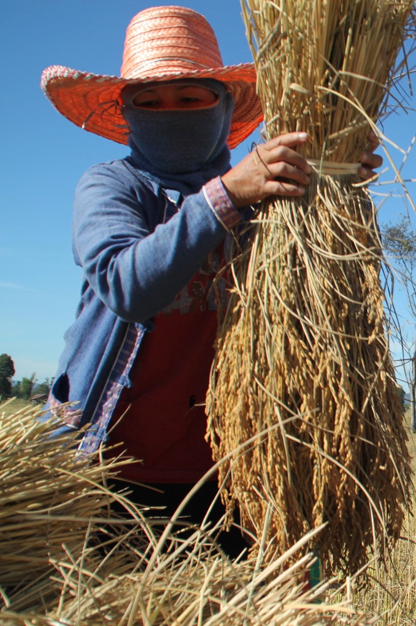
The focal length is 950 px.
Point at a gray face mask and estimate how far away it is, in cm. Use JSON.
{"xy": [179, 131], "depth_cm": 178.5}
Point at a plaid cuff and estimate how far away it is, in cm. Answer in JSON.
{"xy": [221, 204], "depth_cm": 151.3}
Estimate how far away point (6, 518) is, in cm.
134.3
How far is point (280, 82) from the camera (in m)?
1.492
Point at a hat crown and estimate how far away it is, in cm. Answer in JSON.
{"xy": [168, 42], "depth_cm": 183.5}
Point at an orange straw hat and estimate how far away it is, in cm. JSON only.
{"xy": [155, 61], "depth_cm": 179.1}
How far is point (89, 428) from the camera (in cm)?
167.1
